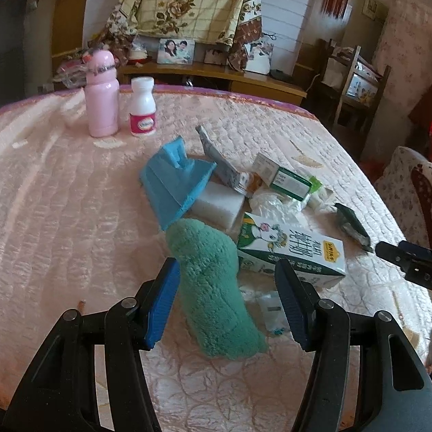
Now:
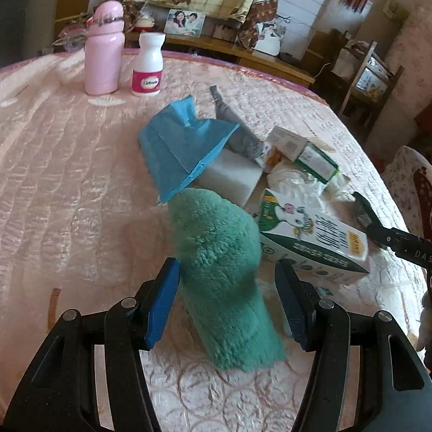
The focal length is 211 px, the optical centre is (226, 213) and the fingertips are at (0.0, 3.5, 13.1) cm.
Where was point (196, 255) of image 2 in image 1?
[186, 269]
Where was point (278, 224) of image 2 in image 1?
[254, 240]
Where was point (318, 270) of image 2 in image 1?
[297, 276]
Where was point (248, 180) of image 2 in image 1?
[230, 207]
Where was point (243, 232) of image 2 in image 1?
[220, 249]
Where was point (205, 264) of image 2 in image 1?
[193, 275]
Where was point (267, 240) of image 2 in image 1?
[245, 254]
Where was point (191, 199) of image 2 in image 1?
[180, 227]
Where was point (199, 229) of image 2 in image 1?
[187, 249]
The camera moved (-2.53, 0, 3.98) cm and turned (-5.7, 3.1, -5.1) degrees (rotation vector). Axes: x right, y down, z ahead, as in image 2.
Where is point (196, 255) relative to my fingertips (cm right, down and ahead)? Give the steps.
Same point in image 1: (186, 269)
Lens distortion: small
With the camera's turn undone = (186, 269) rotated by (5.7, -3.1, 5.1) degrees = (171, 243)
Shift in x = 171 - 196 = -25 px
Pixels from centre = 171 - 226 = -55 px
Depth = (focal length * move right - pixels from centre * move ahead) / shift = (211 * (-2.53) - (-55) * 3.98) / (-25) = (-533.83 - (-218.9)) / (-25) = -314.93 / (-25) = 12.6 cm
Right of the camera = (x - centre x) * depth / focal length = (196 - 226) * 12.6 / 211 = -1.8 cm
Down from the camera = (y - centre y) * depth / focal length = (255 - 213) * 12.6 / 211 = 2.5 cm
From the fingertips = (right, down, depth) - fingertips = (-1.8, 2.5, 12.6) - (0.0, 3.5, 13.1) = (-1.8, -1.0, -0.5) cm
Between the fingers? yes
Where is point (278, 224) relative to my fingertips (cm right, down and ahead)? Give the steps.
Same point in image 1: (254, 240)
Lens distortion: small
With the camera's turn undone = (254, 240) rotated by (5.7, -3.1, 5.1) degrees = (241, 221)
Shift in x = 241 - 278 = -37 px
Pixels from centre = 241 - 226 = 15 px
Depth = (focal length * move right - pixels from centre * move ahead) / shift = (211 * (-2.53) - 15 * 3.98) / (-37) = (-533.83 - 59.7) / (-37) = -593.53 / (-37) = 16.0 cm
Right of the camera = (x - centre x) * depth / focal length = (278 - 226) * 16.0 / 211 = 3.9 cm
Down from the camera = (y - centre y) * depth / focal length = (224 - 213) * 16.0 / 211 = 0.8 cm
From the fingertips = (right, down, depth) - fingertips = (3.9, 0.8, 16.0) - (0.0, 3.5, 13.1) = (3.9, -2.7, 2.9) cm
Between the fingers? no
